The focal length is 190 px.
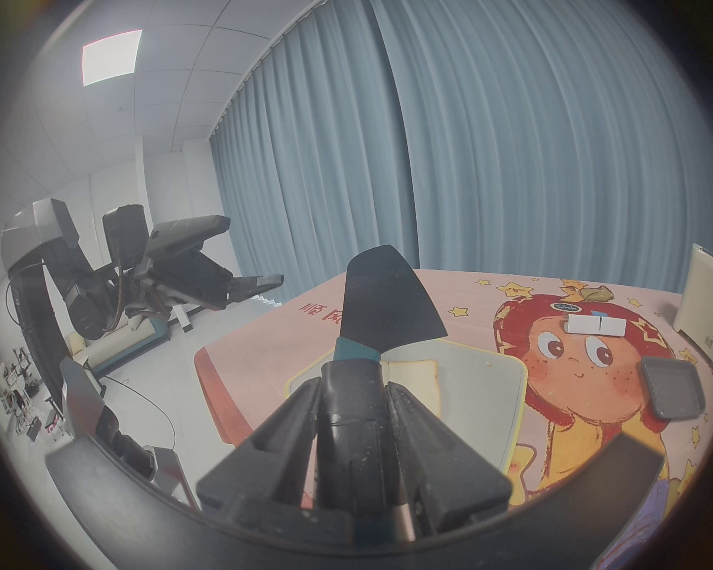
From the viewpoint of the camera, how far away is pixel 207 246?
263.4 centimetres

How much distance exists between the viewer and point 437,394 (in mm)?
173

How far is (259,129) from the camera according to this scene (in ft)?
4.98

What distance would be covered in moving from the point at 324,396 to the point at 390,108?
127.4 cm

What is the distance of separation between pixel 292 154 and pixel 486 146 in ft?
4.64

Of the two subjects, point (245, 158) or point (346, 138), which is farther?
point (245, 158)

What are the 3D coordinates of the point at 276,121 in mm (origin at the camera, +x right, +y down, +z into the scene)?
(-722, -1478, 1335)

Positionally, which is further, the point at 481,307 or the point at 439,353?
the point at 481,307

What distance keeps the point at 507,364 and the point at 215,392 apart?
0.41 meters

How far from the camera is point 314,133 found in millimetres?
1130

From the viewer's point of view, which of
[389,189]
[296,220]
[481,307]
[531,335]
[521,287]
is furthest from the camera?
[296,220]

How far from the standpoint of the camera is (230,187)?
228.6cm

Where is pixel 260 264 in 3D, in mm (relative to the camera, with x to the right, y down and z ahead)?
(-1313, -277, 2456)

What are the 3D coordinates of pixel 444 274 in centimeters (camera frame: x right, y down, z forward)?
(24.5, -2.8, 50.9)

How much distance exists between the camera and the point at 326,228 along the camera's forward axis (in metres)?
1.52

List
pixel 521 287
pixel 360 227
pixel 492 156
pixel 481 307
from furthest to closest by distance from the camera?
pixel 360 227, pixel 492 156, pixel 521 287, pixel 481 307

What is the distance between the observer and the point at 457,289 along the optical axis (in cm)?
41.7

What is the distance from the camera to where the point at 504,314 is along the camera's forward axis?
0.29 m

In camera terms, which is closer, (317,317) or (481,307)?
(481,307)

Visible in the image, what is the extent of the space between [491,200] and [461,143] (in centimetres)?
31.9

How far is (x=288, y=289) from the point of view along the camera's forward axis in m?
2.25

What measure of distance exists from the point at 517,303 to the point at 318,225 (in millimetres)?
1506

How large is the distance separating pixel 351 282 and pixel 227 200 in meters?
3.30
